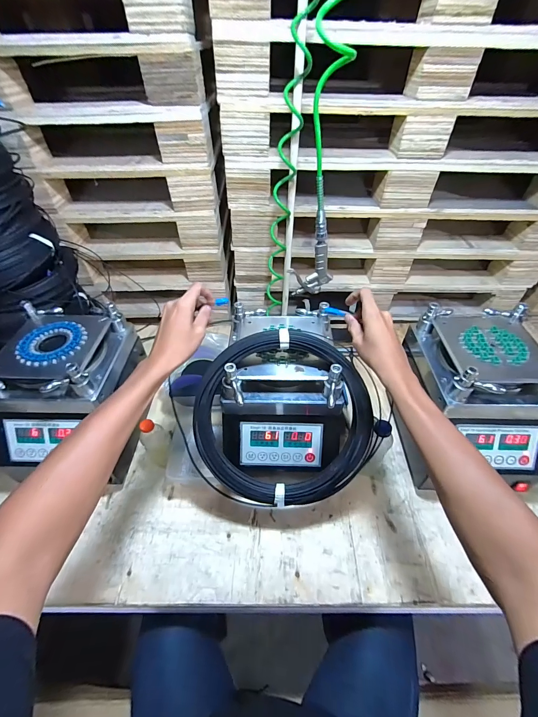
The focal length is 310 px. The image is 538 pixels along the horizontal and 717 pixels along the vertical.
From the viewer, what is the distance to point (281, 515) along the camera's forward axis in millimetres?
626

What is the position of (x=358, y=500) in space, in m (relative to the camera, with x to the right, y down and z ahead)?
(0.189, 0.299, 0.647)

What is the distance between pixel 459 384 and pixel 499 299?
84.0 centimetres

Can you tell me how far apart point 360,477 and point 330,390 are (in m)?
0.285

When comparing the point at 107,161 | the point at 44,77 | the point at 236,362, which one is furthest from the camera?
the point at 44,77

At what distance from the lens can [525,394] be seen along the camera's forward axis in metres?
0.562

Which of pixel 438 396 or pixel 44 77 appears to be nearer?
pixel 438 396

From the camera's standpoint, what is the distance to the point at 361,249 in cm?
102.2

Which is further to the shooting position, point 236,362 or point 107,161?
point 107,161

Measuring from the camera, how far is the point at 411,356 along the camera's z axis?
0.679 metres

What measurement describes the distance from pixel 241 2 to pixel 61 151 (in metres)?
0.689

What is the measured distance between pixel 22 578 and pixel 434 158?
1.116 meters

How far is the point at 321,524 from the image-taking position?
0.620 meters

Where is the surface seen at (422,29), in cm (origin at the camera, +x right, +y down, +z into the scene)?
(32.3, -69.2, 64.7)

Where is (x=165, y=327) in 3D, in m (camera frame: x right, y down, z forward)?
(-0.153, -0.045, 0.453)

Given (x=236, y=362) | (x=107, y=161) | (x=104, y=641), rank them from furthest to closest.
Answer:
(x=107, y=161) → (x=104, y=641) → (x=236, y=362)

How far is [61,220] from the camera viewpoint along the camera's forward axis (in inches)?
36.73

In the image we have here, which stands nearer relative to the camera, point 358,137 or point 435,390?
point 435,390

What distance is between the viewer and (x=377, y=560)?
1.889 ft

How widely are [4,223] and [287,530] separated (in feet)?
2.994

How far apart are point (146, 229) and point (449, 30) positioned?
897 mm

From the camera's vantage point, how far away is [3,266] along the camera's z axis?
2.382ft

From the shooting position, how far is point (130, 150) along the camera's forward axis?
3.708ft
